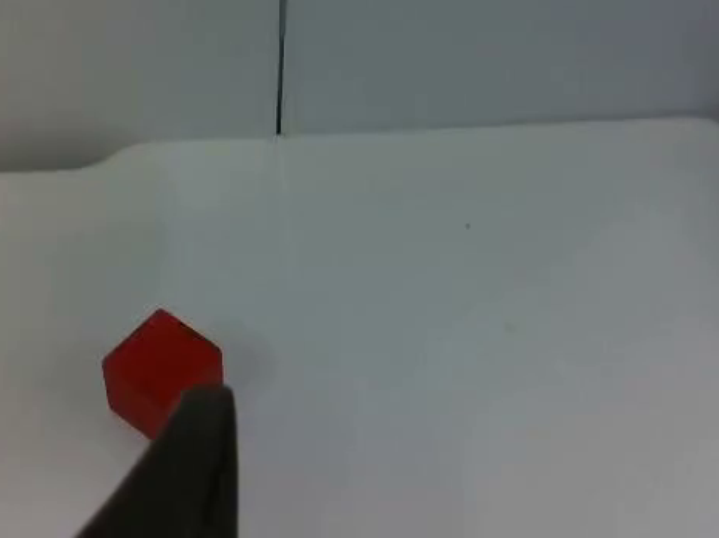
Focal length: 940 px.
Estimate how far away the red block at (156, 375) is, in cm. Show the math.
True size: about 6.8 cm
Edges: (116, 412), (201, 335)
Size in the image = sqrt((201 - 116)^2 + (412 - 335)^2) = 115 px
Depth = focal length * true size / size in the image = 940 * 6.8 / 115 = 55.6 cm
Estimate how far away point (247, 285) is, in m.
0.624
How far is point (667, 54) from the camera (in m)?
0.728
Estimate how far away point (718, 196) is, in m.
0.703
